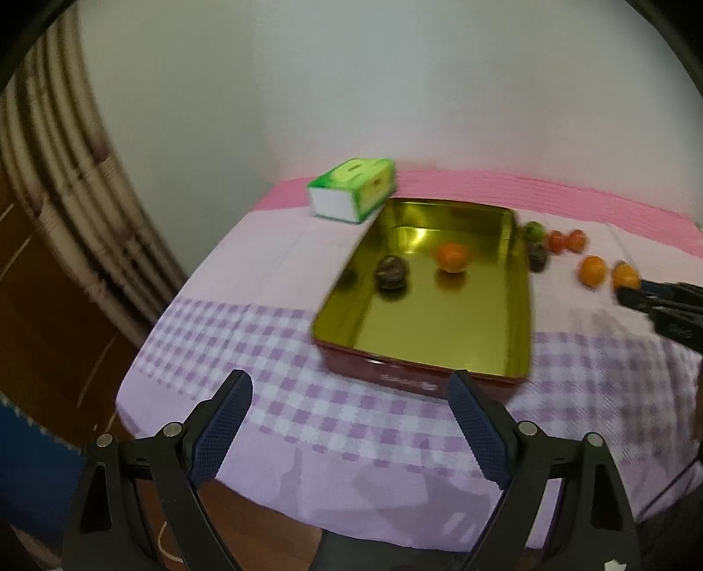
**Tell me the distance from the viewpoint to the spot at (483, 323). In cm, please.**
The camera is 23.9 centimetres from the spot at (483, 323).

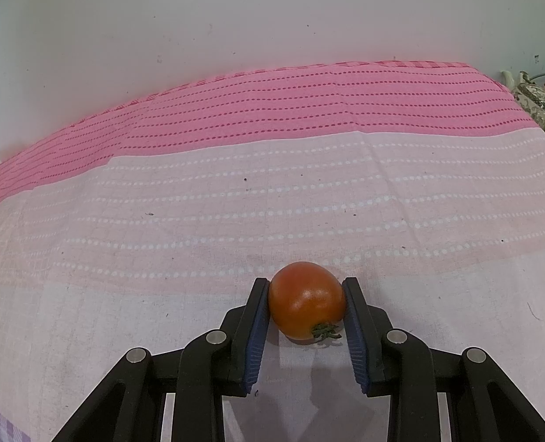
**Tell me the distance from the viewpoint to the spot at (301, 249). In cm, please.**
The camera is 14.3 centimetres from the spot at (301, 249).

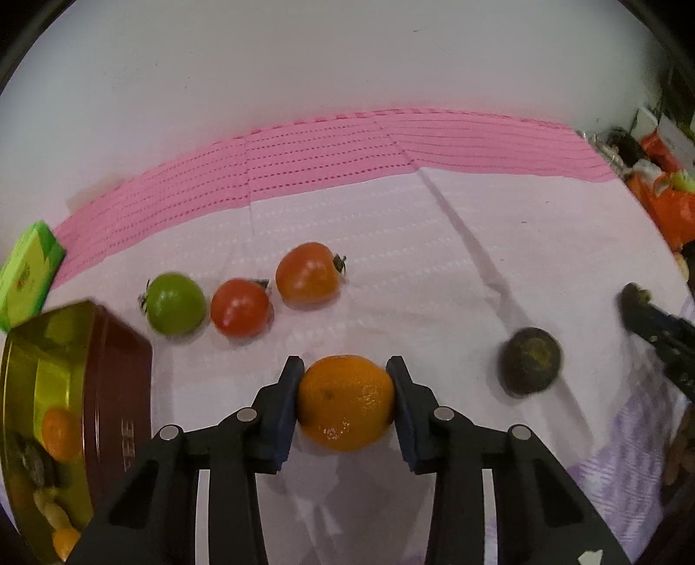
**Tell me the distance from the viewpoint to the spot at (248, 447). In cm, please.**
The camera is 6.7 centimetres from the spot at (248, 447).

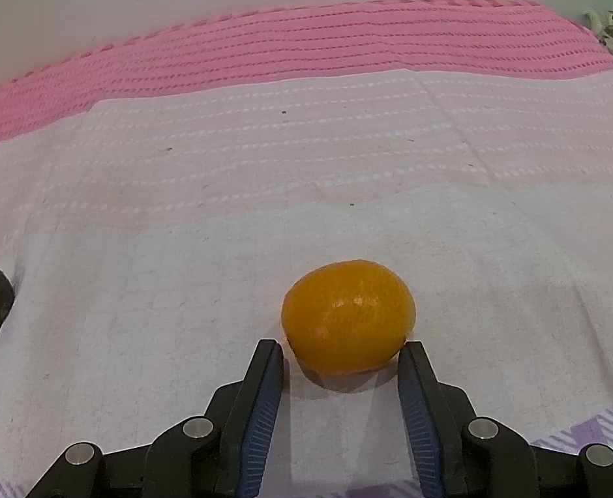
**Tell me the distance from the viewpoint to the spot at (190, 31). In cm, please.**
The camera is 32.7 centimetres from the spot at (190, 31).

